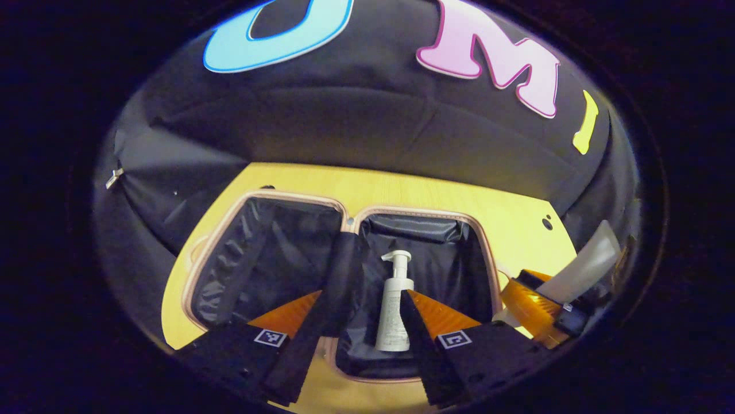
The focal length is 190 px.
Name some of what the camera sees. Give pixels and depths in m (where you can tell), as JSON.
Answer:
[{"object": "white pump bottle", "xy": [393, 310], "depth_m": 0.224}, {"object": "open suitcase", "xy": [194, 277]}]

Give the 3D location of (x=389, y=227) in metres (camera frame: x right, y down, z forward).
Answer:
(0.041, 0.034, 0.323)

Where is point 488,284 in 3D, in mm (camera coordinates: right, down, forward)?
(188, 128, 215)

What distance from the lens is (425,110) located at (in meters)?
0.28

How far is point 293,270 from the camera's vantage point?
25.3 cm

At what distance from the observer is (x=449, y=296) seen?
0.25 m

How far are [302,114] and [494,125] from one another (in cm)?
39.3

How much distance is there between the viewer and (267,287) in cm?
22.8

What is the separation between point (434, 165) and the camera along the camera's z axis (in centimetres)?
42.1

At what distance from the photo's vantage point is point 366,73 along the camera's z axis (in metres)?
0.22

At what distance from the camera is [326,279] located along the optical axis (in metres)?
0.23

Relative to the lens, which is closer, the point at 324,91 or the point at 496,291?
the point at 496,291

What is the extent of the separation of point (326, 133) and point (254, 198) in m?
0.22

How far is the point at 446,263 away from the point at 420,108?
0.33 meters

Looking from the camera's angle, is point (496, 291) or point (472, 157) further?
point (472, 157)

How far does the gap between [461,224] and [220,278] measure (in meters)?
0.44

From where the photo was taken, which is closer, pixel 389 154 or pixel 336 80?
pixel 336 80

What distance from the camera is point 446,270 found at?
292 millimetres
